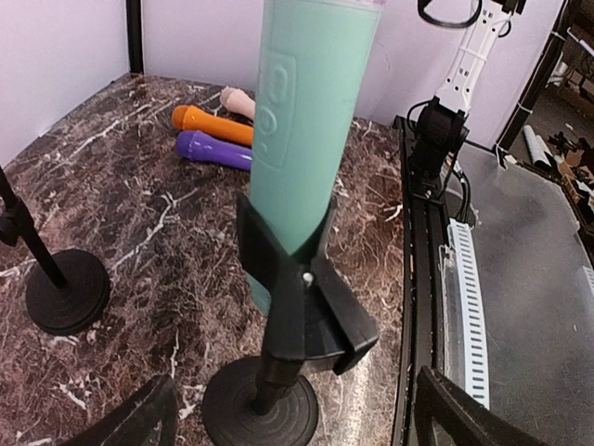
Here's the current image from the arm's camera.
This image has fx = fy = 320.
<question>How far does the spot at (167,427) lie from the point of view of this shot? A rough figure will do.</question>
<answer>roughly 8 centimeters</answer>
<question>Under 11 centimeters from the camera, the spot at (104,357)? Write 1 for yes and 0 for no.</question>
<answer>0</answer>
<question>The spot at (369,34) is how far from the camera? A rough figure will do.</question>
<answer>roughly 8 centimeters</answer>
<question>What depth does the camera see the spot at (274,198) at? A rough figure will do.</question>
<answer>roughly 11 centimeters</answer>
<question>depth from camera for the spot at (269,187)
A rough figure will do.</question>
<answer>roughly 11 centimeters</answer>
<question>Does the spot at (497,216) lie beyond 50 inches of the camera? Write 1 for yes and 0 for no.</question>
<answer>0</answer>
